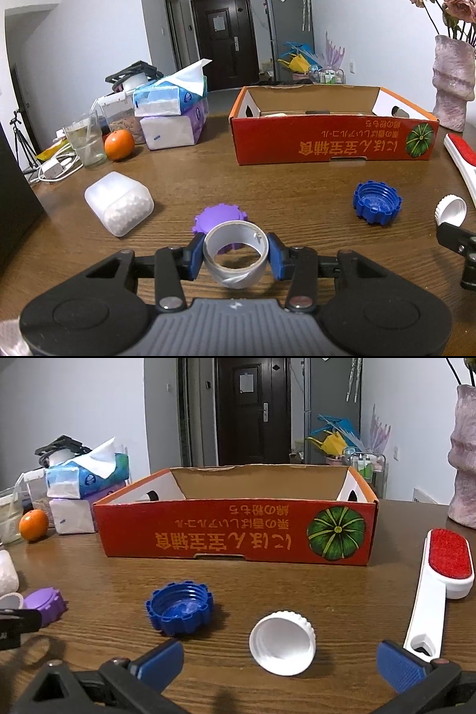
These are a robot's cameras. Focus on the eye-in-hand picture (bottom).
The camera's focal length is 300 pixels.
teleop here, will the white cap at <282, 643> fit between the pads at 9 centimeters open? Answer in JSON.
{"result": true}
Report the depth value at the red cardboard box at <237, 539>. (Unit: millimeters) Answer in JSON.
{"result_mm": 308}
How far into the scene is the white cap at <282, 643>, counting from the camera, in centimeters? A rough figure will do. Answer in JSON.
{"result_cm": 18}
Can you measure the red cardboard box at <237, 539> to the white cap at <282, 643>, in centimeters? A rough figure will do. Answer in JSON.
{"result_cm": 16}
